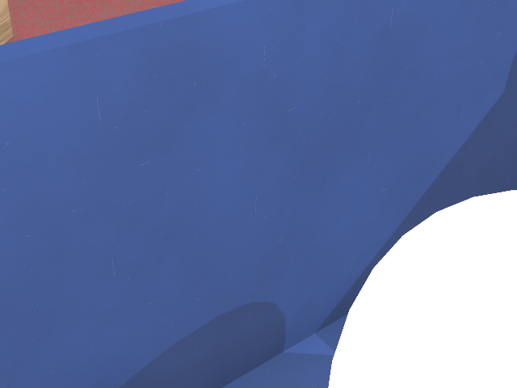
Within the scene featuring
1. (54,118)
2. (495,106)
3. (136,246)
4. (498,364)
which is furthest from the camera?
(495,106)

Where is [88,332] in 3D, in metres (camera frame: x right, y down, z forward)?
(-0.071, 0.058, 0.310)

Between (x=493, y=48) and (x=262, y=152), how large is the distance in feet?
0.529

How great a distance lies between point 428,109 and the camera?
0.390 meters

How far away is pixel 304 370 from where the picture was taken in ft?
1.348

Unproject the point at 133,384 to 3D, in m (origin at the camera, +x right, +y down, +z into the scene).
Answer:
(-0.059, 0.090, 0.347)

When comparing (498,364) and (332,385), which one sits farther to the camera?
(498,364)

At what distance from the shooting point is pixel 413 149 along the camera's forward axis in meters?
0.401

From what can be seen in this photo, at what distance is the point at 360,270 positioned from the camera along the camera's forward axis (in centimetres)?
43.1

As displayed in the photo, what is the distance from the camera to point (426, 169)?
1.379 feet

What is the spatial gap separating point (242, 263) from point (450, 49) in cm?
15.1

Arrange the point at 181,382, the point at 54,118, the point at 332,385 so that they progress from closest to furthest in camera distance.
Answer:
1. the point at 54,118
2. the point at 332,385
3. the point at 181,382

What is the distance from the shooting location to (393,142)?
15.15 inches

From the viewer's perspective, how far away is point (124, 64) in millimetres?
254

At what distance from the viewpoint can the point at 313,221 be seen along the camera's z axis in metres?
0.374

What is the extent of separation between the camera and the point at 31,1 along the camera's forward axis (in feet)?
7.917

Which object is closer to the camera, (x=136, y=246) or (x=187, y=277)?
(x=136, y=246)

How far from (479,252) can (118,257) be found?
0.534ft

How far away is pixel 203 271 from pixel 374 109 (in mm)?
114

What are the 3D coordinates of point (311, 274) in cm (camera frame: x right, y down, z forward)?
(2.9, 4.3, 39.9)

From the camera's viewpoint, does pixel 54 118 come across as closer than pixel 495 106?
Yes

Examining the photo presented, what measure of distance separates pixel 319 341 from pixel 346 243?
6.4 cm

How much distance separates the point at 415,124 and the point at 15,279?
0.722 feet
